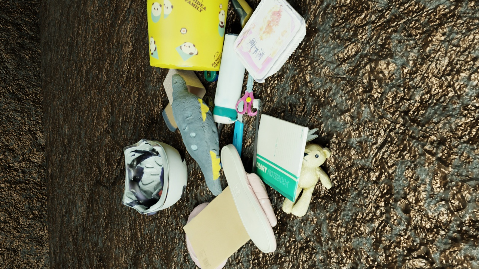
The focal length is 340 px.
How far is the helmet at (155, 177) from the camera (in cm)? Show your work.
Opposite edges: (148, 139), (148, 214)
Real size parallel to the image plane: about 23.3 cm
Size in pixels = 214 - 139 = 75 px
Distance = focal length * real size / size in pixels = 340 * 23.3 / 75 = 105.6 cm
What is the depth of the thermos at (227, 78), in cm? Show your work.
Opposite edges: (237, 34), (222, 123)
Real size parallel to the image plane: about 23.1 cm
Size in pixels = sqrt((237 - 222)^2 + (123 - 34)^2) = 90 px
Distance = focal length * real size / size in pixels = 340 * 23.1 / 90 = 87.3 cm
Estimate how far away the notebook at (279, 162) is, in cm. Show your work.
Opposite edges: (285, 120), (272, 187)
Real size parallel to the image plane: about 14.9 cm
Size in pixels = sqrt((285 - 272)^2 + (187 - 120)^2) = 68 px
Distance = focal length * real size / size in pixels = 340 * 14.9 / 68 = 74.5 cm
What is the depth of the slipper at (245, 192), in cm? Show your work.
Opposite edges: (225, 146), (268, 252)
Real size parallel to the image plane: about 27.0 cm
Size in pixels = sqrt((268 - 225)^2 + (252 - 146)^2) = 114 px
Distance = focal length * real size / size in pixels = 340 * 27.0 / 114 = 80.5 cm
